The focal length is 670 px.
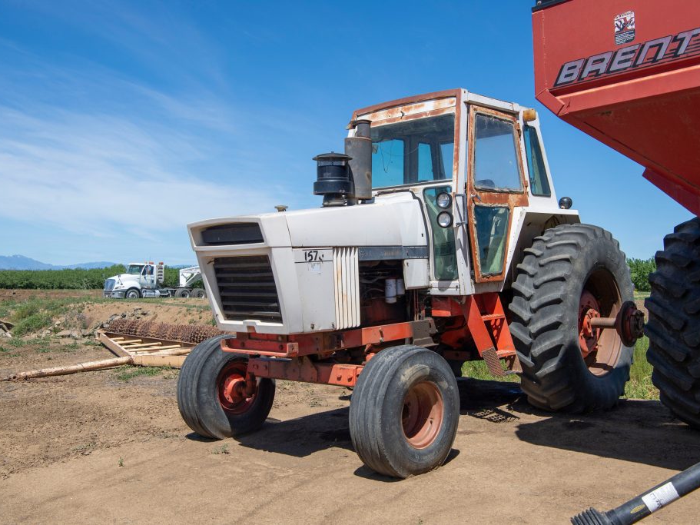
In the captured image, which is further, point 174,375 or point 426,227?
point 174,375

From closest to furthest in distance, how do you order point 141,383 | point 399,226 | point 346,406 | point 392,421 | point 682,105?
point 682,105 → point 392,421 → point 399,226 → point 346,406 → point 141,383

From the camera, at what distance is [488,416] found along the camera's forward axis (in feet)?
20.9

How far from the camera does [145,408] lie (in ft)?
23.2

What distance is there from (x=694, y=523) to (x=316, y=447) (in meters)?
2.88

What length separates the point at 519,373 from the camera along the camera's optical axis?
6.06 m

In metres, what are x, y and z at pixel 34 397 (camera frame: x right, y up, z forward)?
(-3.64, -1.56, 7.76)

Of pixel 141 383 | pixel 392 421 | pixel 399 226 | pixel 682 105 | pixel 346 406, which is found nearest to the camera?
pixel 682 105

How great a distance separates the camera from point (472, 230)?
19.2 feet

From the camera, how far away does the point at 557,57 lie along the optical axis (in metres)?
3.89

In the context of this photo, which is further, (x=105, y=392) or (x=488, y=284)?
(x=105, y=392)

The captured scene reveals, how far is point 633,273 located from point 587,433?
3212 centimetres

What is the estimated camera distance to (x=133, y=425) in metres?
6.43

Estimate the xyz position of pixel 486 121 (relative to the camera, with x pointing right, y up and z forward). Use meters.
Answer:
(1.28, 1.33, 6.28)

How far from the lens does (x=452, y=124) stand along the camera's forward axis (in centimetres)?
607

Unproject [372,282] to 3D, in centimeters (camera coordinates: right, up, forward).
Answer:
(18, -16, 550)

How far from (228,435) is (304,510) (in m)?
1.94

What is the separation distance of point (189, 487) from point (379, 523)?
151cm

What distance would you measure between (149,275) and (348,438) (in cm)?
3158

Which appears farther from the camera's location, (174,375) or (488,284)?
(174,375)

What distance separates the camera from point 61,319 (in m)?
16.6

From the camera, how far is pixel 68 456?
549 centimetres

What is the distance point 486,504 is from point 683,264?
2446mm
